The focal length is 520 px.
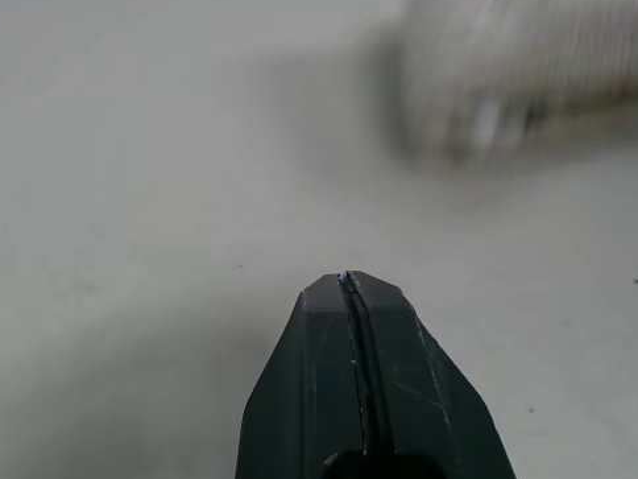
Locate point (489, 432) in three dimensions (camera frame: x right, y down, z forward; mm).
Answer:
(20, 23, 62)

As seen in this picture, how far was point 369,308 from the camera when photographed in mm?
77

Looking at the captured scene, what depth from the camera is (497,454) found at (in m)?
0.060

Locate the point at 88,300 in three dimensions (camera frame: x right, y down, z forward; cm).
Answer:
(-7.8, 2.1, 17.1)

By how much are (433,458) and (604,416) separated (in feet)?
0.337

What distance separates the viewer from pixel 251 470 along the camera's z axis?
0.059 m

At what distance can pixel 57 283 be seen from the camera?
0.178m

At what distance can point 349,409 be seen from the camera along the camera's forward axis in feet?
0.204

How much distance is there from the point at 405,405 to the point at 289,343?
1.9cm

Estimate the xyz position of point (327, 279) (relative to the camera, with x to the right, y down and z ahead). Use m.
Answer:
(0.001, 0.007, 0.090)

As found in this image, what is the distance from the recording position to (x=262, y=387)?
0.223ft

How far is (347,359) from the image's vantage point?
6.8 centimetres

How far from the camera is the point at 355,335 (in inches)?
2.89

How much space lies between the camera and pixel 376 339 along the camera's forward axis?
7.1 centimetres
